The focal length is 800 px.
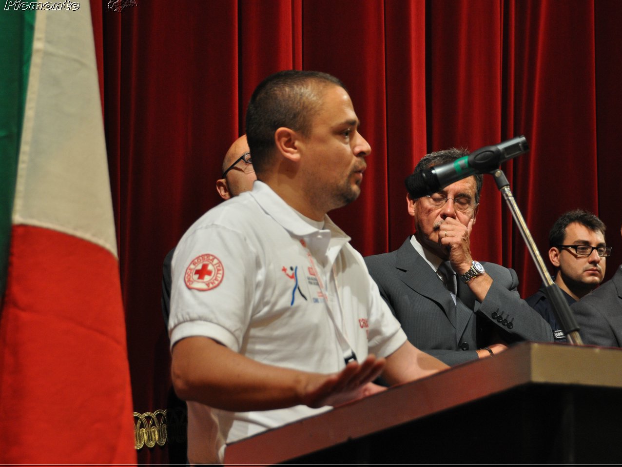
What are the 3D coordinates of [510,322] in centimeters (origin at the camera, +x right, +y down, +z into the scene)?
(66, 30, 264)

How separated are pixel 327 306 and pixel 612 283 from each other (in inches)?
61.6

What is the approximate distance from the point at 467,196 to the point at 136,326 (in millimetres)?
1247

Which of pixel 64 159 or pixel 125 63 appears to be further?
pixel 125 63

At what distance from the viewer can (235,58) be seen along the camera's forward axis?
8.76 feet

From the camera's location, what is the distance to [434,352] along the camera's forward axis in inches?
98.1

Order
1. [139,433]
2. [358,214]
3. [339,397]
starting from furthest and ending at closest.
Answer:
[358,214] > [139,433] > [339,397]

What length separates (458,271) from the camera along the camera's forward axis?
8.99 ft

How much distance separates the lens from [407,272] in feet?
8.72

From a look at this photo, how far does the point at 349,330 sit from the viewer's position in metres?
1.69

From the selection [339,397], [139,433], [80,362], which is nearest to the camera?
[339,397]

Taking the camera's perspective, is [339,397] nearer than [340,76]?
Yes

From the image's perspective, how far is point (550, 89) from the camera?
361cm

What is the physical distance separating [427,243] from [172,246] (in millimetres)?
878

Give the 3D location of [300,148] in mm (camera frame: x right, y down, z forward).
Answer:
(-24, -187, 1748)

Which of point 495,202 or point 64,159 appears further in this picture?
point 495,202

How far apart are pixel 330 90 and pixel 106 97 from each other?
975 millimetres

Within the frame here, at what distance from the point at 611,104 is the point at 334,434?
10.4 ft

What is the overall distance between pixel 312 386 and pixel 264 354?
425mm

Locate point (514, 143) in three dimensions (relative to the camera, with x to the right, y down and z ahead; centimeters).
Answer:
(39, -17, 153)

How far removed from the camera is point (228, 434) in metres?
1.50

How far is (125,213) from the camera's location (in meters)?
2.48

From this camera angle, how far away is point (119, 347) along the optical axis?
1.42m
